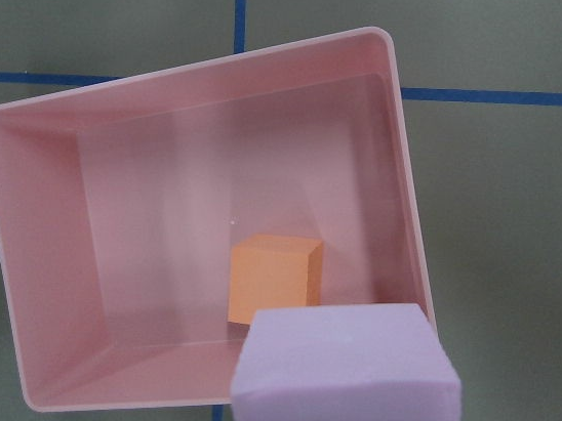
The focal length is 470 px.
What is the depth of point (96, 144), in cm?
46.1
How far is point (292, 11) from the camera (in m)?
0.418
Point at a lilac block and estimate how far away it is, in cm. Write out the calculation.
Location: (363, 367)
Endpoints: (237, 366), (451, 366)
Size in the image = 451 - 237 = 214 px
Real size ≈ 6.0 cm
Depth = focal length * real size / size in the image = 470 * 6.0 / 214 = 13.2 cm
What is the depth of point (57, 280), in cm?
42.2
